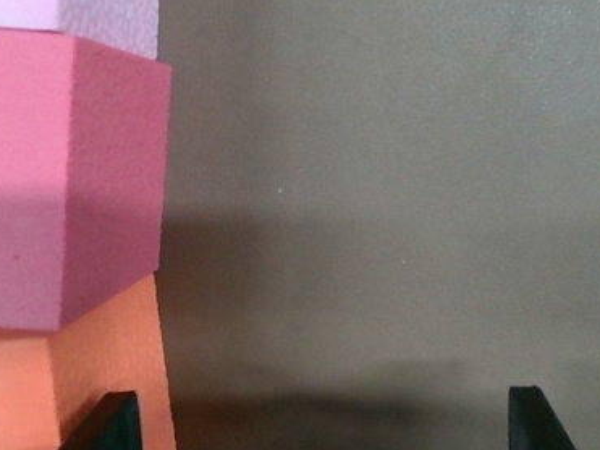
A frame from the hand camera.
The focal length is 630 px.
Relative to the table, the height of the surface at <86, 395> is 2 inches.
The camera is 7 inches above the table.
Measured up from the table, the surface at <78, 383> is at 2 inches.
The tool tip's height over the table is 1 inch.
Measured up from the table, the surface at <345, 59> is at 0 inches.
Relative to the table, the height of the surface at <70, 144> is 2 inches.
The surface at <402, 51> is 0 inches above the table.
